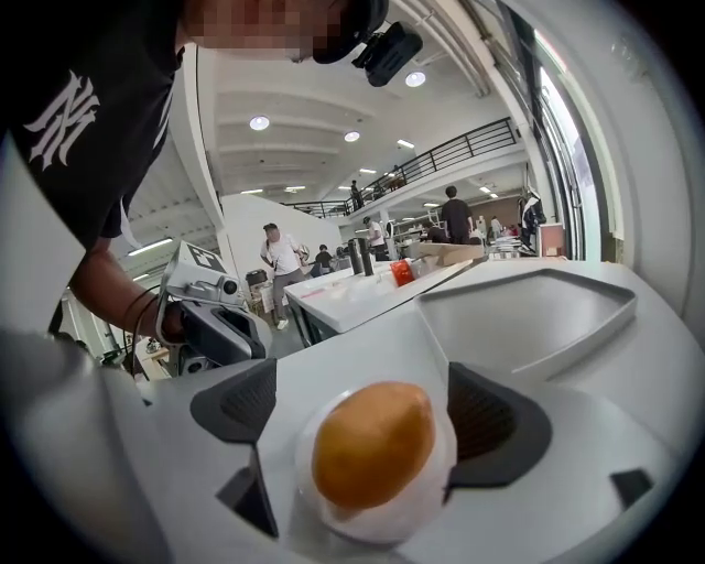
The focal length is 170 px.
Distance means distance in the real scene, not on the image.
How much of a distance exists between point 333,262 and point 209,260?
4.00 m

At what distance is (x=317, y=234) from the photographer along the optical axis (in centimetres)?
536.1

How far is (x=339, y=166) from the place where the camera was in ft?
18.96

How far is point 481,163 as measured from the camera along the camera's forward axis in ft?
10.20

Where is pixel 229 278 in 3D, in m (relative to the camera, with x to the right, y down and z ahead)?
(-0.176, -0.003, 0.199)

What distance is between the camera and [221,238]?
10.848 feet

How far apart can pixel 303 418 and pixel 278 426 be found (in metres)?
0.03

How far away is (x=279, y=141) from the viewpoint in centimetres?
406.3

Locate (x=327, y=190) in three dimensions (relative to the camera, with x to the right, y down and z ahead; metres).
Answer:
(-1.224, -3.924, 6.645)

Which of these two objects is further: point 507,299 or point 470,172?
point 470,172

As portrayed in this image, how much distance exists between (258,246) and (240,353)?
4756 millimetres

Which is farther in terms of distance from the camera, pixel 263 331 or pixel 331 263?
pixel 331 263

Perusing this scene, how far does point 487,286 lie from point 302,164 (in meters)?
7.26

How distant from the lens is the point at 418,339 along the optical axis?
0.896 feet

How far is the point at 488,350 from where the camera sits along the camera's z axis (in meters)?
0.17

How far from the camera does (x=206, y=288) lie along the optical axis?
16.8cm
